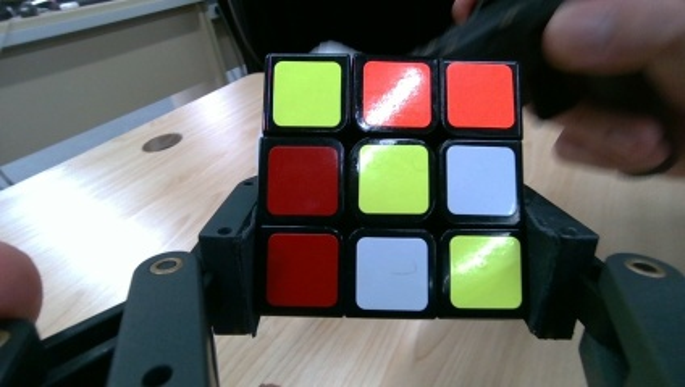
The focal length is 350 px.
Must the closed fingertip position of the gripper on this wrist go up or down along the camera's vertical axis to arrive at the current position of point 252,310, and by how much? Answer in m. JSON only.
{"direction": "down", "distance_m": 0.024}

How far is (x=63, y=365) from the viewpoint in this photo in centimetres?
6.0

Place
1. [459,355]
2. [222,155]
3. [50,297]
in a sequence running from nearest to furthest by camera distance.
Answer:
[459,355] < [50,297] < [222,155]

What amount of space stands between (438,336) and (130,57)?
170.6 centimetres

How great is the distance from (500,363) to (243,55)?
5.095ft

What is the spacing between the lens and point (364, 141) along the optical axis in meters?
0.080

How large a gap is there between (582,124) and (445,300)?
0.127 meters

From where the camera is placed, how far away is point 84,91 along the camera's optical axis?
1.351 metres

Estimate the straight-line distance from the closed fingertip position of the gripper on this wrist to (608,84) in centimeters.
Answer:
11.4

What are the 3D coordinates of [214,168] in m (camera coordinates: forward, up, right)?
(0.368, 0.027, -0.134)

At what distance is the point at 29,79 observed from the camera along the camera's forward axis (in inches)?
47.62

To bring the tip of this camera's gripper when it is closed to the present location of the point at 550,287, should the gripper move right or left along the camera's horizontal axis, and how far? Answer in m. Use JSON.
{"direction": "right", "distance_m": 0.034}

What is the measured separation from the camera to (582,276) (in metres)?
0.072

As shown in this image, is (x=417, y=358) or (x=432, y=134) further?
(x=417, y=358)

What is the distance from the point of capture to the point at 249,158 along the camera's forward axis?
0.376m

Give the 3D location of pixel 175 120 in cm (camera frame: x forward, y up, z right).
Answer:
(49.4, 10.4, -23.6)

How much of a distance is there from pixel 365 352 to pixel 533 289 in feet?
0.429

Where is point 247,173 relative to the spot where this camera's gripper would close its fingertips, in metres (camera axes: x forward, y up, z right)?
(0.240, 0.022, -0.104)

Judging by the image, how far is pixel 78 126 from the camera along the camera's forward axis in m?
1.362

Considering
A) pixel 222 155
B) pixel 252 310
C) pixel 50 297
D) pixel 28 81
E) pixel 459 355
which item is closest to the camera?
pixel 252 310

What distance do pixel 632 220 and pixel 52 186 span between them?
53.8 centimetres

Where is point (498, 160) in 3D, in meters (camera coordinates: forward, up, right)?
(0.080, 0.008, 0.036)

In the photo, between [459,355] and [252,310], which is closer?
[252,310]

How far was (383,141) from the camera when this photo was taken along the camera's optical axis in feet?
0.260

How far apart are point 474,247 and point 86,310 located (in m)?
0.261

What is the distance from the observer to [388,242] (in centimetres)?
7.8

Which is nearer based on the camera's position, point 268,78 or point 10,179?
point 268,78
